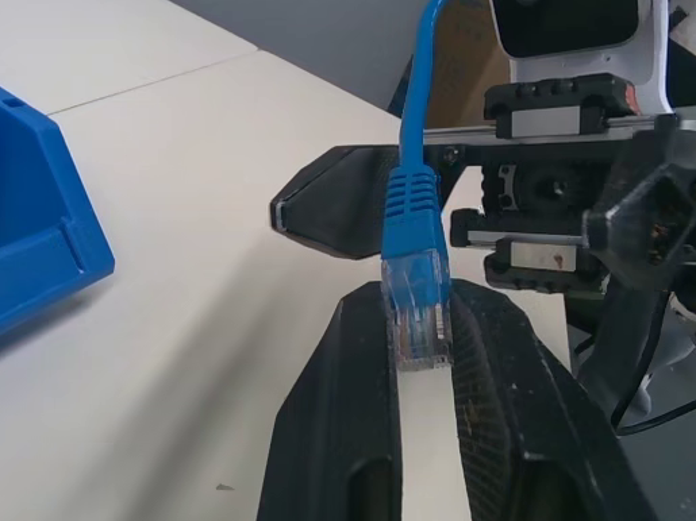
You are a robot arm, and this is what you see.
**Please report the distance between the lens and point column 210, row 313. (Unit: centimeters) Round it.**
28 centimeters

**Depth to point column 533, row 151, please. (Unit: centimeters) Round it.**
15 centimeters

**How far is it from point column 60, row 222 over to point column 203, row 68 (centimeters)? Round it.**
35 centimeters

**How much distance separates the camera from point column 203, row 68 (centimeters)? Round it.**
52 centimeters

